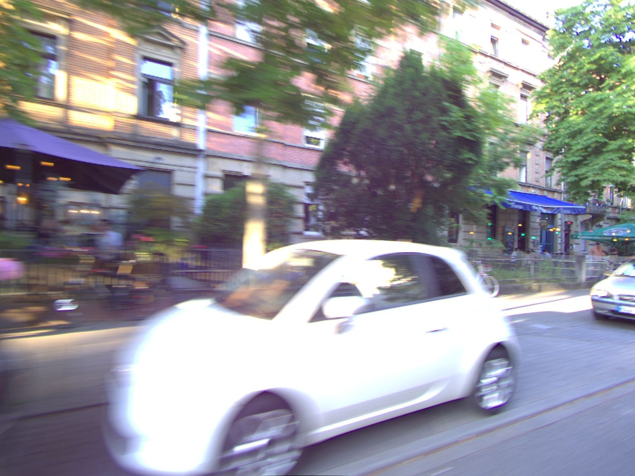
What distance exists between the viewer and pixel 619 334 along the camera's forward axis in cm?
683

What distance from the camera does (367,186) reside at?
11.9 m

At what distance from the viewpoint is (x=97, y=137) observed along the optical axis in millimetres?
12372

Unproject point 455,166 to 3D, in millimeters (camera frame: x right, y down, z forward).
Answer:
(3398, -1706, 9738)

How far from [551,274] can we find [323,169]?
31.1ft

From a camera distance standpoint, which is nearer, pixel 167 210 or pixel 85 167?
pixel 167 210

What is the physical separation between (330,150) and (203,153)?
5442 mm

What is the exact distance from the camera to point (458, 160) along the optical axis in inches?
384

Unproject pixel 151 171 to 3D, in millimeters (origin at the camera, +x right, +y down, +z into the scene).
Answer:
(-5777, -2225, 13435)

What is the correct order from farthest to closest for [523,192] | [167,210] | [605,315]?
[523,192]
[605,315]
[167,210]

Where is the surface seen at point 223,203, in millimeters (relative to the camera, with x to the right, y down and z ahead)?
(-2210, -773, 9137)

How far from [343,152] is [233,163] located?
18.2 ft

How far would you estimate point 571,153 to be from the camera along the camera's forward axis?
1601cm

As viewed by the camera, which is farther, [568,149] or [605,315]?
[568,149]

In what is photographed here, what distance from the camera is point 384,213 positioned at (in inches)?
509

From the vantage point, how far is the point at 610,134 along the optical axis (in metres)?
13.4

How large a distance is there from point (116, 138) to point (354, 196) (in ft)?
26.1

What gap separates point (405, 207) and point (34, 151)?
8551 millimetres

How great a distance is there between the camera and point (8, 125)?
7597 millimetres

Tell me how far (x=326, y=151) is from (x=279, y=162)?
5.05 meters

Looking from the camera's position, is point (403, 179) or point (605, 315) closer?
point (605, 315)

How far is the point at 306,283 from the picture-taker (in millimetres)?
2594

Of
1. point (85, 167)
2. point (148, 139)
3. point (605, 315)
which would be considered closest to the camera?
point (605, 315)
